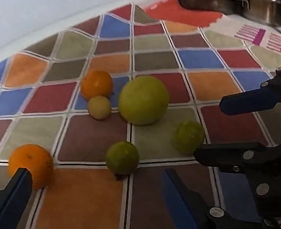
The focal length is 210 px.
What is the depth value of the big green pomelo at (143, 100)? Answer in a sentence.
The big green pomelo at (143, 100) appears at a camera distance of 7.5 inches.

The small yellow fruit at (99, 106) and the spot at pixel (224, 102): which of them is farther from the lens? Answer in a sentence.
Given the small yellow fruit at (99, 106) and the spot at pixel (224, 102), the farther one from the lens is the small yellow fruit at (99, 106).

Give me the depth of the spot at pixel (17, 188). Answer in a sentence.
The camera's distance to the spot at pixel (17, 188) comes out to 3.1 inches.

